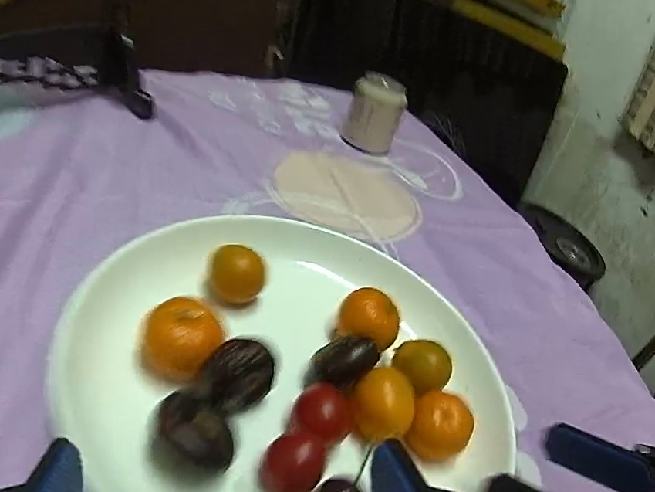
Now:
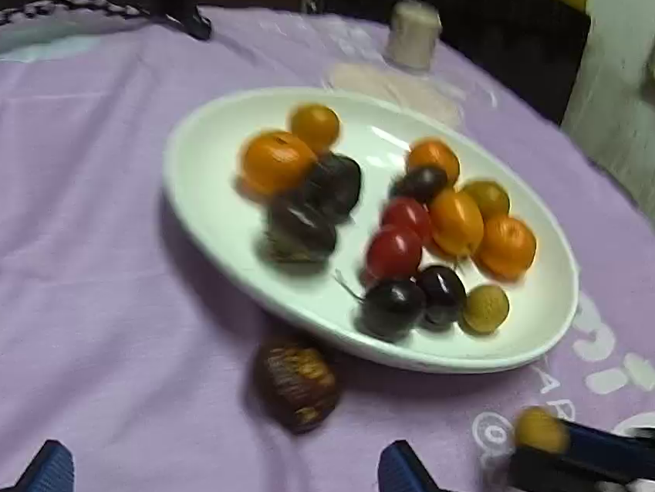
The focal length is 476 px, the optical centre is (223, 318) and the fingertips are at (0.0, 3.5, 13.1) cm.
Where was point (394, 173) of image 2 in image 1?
[324, 330]
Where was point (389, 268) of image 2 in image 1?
[288, 489]
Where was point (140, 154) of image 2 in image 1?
[41, 306]
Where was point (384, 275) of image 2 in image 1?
out of view
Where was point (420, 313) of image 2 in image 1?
out of view
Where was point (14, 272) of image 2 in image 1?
out of view
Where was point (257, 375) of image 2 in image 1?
out of view
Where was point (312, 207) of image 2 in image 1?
[208, 410]
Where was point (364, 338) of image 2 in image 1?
out of view
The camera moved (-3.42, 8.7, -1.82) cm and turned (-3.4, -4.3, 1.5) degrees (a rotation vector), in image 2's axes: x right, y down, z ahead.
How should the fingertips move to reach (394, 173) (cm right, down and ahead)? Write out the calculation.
Same point in image 1: (324, 330)
Lens distortion: too large to triangulate
Depth by eye ≈ 31.7 cm
Right of the camera ≈ 12.4 cm
Down from the camera ≈ -10.5 cm
From the fingertips = (right, down, depth) - fingertips = (12.4, -10.5, 31.7) - (0.0, 3.5, 13.1) = (12.4, -14.0, 18.6) cm
If I closed now, would that point be between the fingertips? no
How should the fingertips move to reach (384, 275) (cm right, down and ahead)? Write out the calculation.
Same point in image 1: out of view, so can't triangulate
Depth by eye ≈ 22.4 cm
Right of the camera ≈ 7.9 cm
Down from the camera ≈ -2.1 cm
From the fingertips = (right, down, depth) - fingertips = (7.9, -2.1, 22.4) - (0.0, 3.5, 13.1) = (7.9, -5.6, 9.3) cm
If I closed now, would that point be between the fingertips? no
